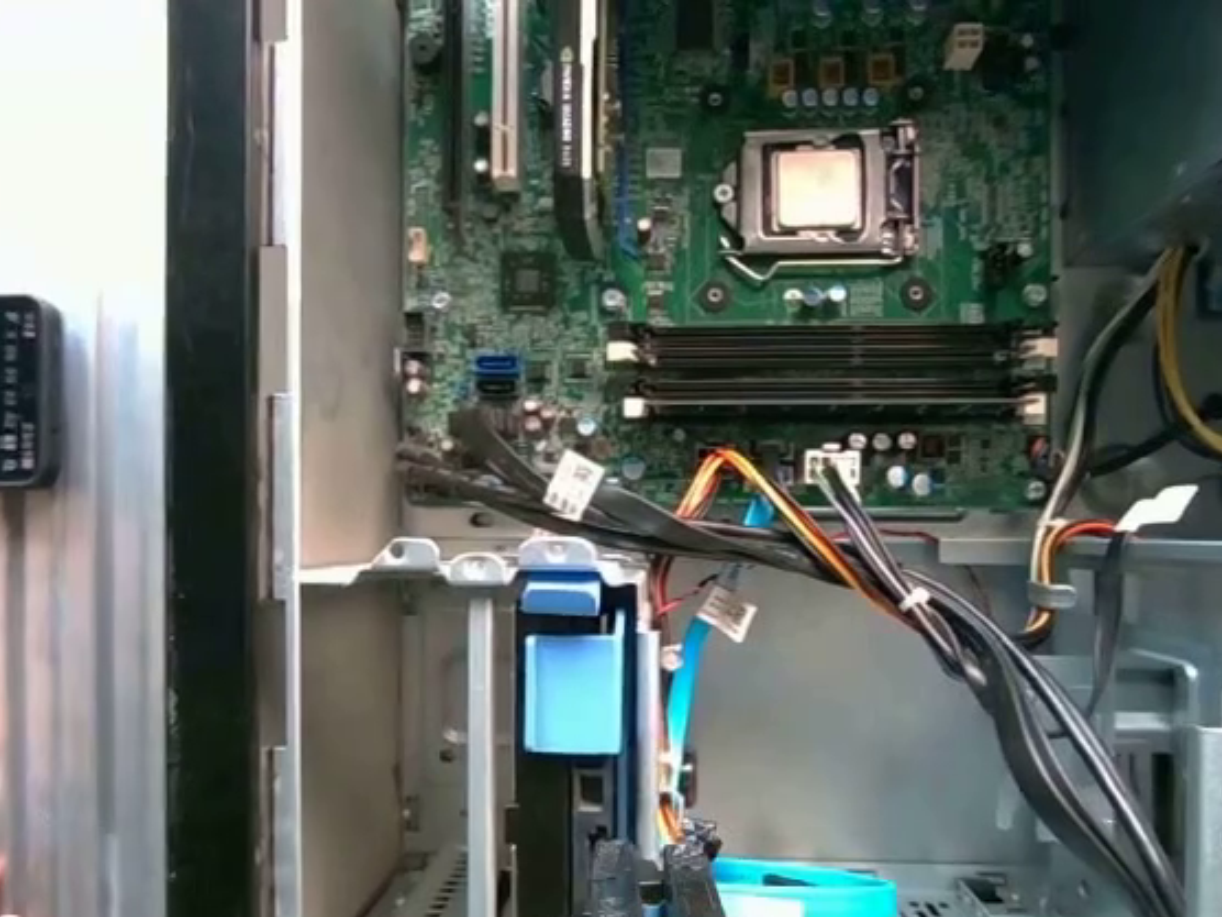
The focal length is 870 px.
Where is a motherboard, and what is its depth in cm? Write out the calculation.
Location: (752, 225)
Opposite edges: (405, 256), (1051, 256)
Apparent size = 1051 - 405 = 646 px
Physical size ~ 24.2 cm
Distance from the camera = focal length * physical size / apparent size = 870 * 24.2 / 646 = 32.6 cm
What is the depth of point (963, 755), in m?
0.341
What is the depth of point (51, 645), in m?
0.365
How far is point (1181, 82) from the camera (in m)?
0.254
